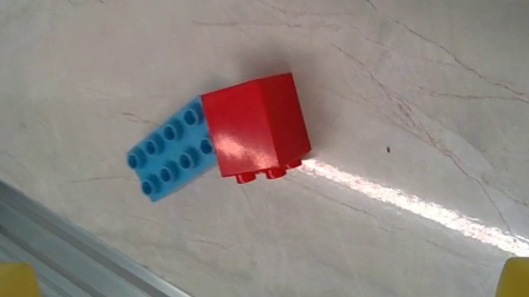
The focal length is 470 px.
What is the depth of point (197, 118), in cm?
22.0
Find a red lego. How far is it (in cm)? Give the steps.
Pixel: (255, 119)
Edges: (245, 83), (270, 178)
Size in the image = sqrt((270 - 245)**2 + (178 - 83)**2) = 98 px
Real size ~ 4.2 cm
Depth = focal length * real size / size in the image = 470 * 4.2 / 98 = 20.1 cm
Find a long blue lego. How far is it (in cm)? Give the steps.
Pixel: (176, 152)
Edges: (158, 128), (195, 177)
Size in the image = sqrt((195 - 158)**2 + (177 - 128)**2) = 61 px
Real size ~ 3.1 cm
Depth = focal length * real size / size in the image = 470 * 3.1 / 61 = 23.9 cm
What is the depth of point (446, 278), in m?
0.196
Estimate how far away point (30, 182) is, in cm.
33.6
